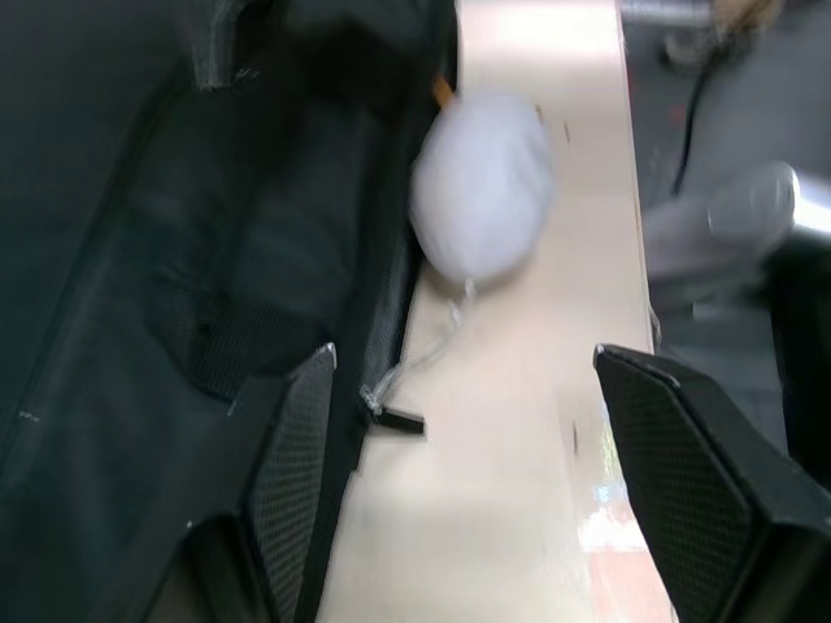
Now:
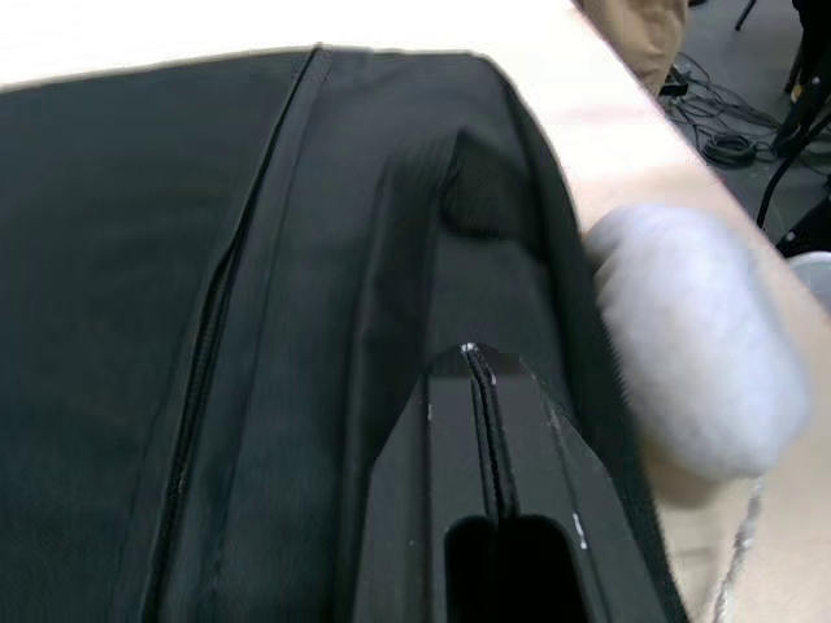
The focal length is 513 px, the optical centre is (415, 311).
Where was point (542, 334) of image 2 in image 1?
[338, 179]
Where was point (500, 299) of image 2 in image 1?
[322, 154]
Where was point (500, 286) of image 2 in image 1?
[326, 145]
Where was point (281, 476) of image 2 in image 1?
[158, 227]
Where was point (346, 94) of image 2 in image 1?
out of view
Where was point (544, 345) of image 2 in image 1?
[336, 186]
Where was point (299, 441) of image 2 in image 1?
[172, 212]
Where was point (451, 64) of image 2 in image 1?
out of view
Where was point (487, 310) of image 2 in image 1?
[309, 160]
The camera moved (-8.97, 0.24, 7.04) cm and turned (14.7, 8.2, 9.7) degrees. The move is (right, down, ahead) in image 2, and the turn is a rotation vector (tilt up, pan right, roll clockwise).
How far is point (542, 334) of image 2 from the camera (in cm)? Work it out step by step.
In image 1: (338, 179)
Lens distortion: small
Without the rotation = (338, 179) rotated by (-14.7, -8.2, -9.7) degrees = (254, 332)
Disparity in x = 254 - 542 = -288 px
Pixels from centre = 254 - 415 = -161 px
Depth = (focal length × move right - pixels from centre × move ahead) / disparity = (513 × (-8.97) - (-161) × 7.04) / (-288) = (-4601.61 - (-1133.44)) / (-288) = -3468.17 / (-288) = 12.0 cm
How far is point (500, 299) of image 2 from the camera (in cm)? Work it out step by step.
In image 1: (322, 154)
Lens distortion: small
Without the rotation = (322, 154) rotated by (-14.7, -8.2, -9.7) degrees = (235, 310)
Disparity in x = 235 - 500 = -265 px
Pixels from centre = 235 - 415 = -180 px
Depth = (focal length × move right - pixels from centre × move ahead) / disparity = (513 × (-8.97) - (-180) × 7.04) / (-265) = (-4601.61 - (-1267.2)) / (-265) = -3334.41 / (-265) = 12.6 cm
